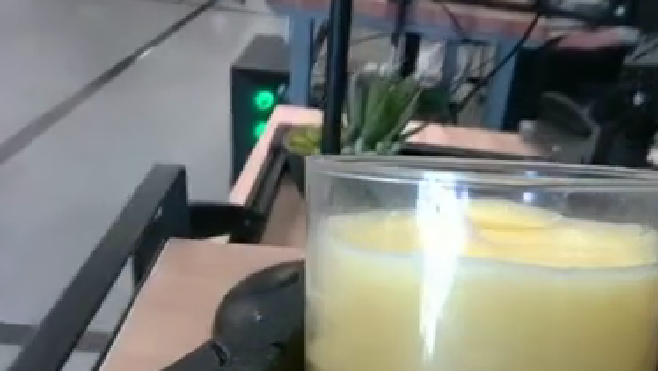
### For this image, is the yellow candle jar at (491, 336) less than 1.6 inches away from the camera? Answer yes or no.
No.

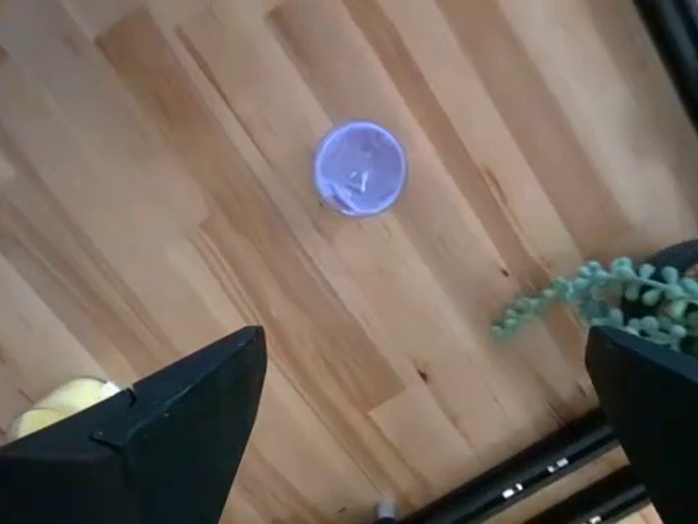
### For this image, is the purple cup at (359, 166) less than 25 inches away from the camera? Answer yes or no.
Yes.

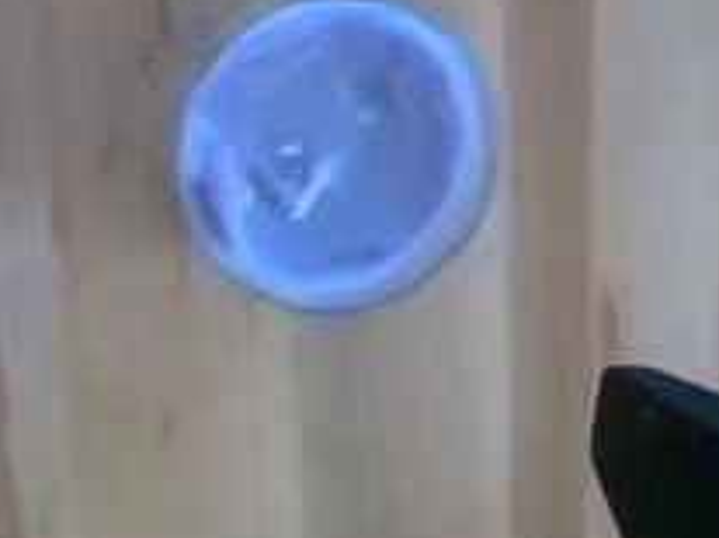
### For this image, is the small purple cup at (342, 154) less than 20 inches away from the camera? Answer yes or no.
Yes.

